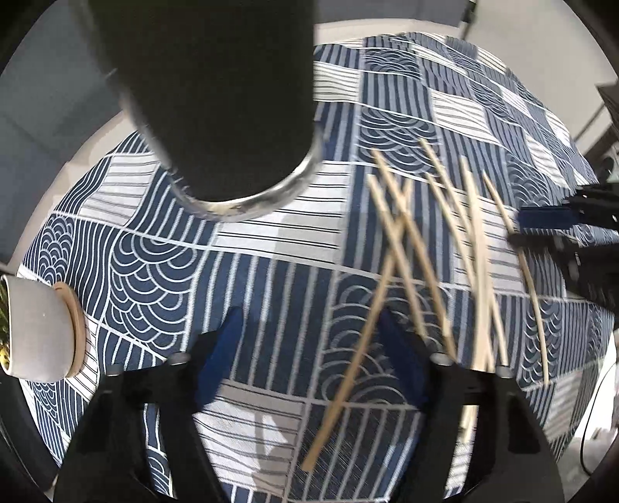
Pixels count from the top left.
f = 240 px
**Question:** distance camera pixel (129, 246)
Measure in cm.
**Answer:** The depth is 13.4 cm.

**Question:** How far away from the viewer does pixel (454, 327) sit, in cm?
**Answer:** Around 12.0 cm.

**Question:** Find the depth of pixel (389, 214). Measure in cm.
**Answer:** 14.2 cm from the camera.

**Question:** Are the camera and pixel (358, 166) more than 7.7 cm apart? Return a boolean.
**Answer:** True

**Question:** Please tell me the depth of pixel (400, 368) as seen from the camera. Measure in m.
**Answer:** Somewhere near 0.085 m.

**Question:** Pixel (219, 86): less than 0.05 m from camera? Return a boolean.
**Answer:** False

